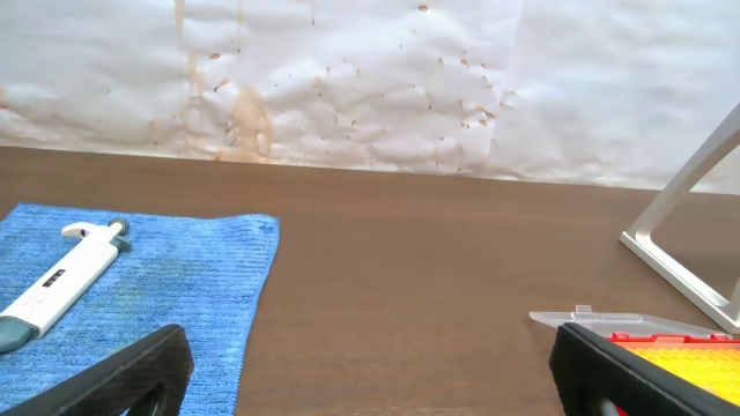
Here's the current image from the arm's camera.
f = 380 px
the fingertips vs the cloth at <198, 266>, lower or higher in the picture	lower
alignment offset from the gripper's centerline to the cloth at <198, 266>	left 177 millimeters and down 142 millimeters
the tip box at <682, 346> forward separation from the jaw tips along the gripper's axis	134 millimeters
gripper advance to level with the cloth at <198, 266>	225 millimeters
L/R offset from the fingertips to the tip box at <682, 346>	right 217 millimeters
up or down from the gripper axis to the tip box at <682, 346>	down
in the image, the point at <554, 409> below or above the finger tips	below
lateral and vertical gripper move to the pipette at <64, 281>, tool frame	left 258 millimeters and down 116 millimeters
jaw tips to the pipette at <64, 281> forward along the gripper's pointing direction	162 millimeters
